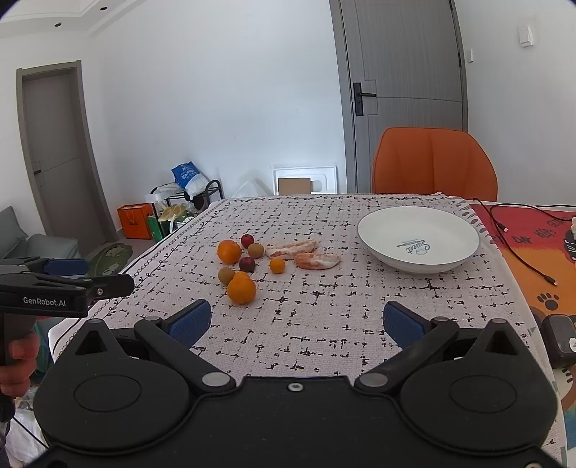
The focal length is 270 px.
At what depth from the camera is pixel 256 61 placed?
1.610 m

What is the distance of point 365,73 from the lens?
4.892 ft

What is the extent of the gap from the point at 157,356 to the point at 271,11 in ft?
6.942

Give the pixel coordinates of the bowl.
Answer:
(367, 230)

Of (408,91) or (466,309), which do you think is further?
(408,91)

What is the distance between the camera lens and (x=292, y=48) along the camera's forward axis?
59.76 inches

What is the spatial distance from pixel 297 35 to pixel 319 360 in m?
1.937

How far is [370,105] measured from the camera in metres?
1.585

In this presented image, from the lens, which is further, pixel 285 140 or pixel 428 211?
pixel 285 140

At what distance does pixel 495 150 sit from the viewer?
1127mm

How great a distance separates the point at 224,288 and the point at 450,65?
1.913 m

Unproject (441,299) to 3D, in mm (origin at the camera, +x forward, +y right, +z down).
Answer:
(304, 187, 80)

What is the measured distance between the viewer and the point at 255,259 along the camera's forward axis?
1.482 feet

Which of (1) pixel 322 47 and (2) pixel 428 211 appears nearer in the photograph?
(2) pixel 428 211

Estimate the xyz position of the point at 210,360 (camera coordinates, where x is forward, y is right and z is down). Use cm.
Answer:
(26.2, -9.3, 13.4)

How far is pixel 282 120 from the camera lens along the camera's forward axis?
70.32 inches

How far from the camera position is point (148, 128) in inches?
79.52

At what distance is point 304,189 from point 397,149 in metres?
1.125
